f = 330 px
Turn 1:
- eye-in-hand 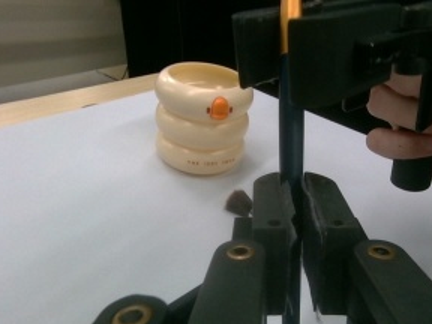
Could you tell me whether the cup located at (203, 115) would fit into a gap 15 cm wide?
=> yes
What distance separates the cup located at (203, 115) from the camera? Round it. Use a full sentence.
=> In this image, the depth of the cup located at (203, 115) is roughly 31 cm.
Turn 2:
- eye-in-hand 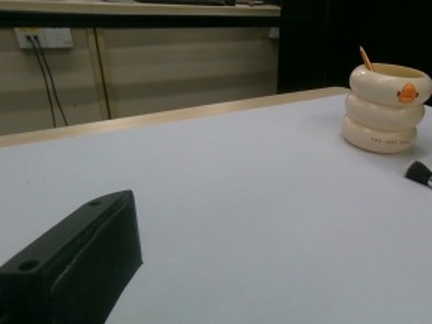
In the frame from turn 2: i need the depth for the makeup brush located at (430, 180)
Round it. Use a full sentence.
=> The range from the camera to the makeup brush located at (430, 180) is 36 cm.
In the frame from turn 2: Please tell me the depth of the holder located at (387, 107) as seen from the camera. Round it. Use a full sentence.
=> Looking through the camera, the holder located at (387, 107) is about 39 cm away.
